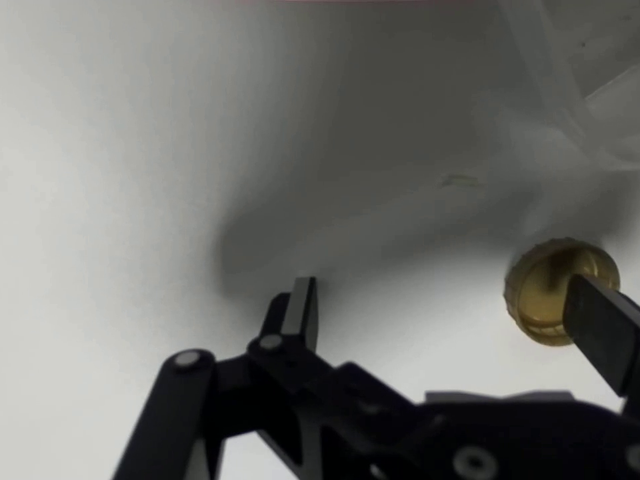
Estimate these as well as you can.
With the surface at (x=264, y=37) set to zero depth, the surface at (x=430, y=267) sits at 0.026m.
From the viewpoint of this photo, the surface at (x=553, y=305) is 0.161m away.
The distance between the lens and the brown cap @ (x=539, y=294) is 0.160m.
Along the camera's viewing axis, the surface at (x=617, y=114) is 0.146m out.
Relative to the camera, the surface at (x=444, y=119) sits at a depth of 0.142m.
The surface at (x=225, y=259) appears at a camera distance of 0.149m.
From the lens, the surface at (x=388, y=264) is about 0.155m away.
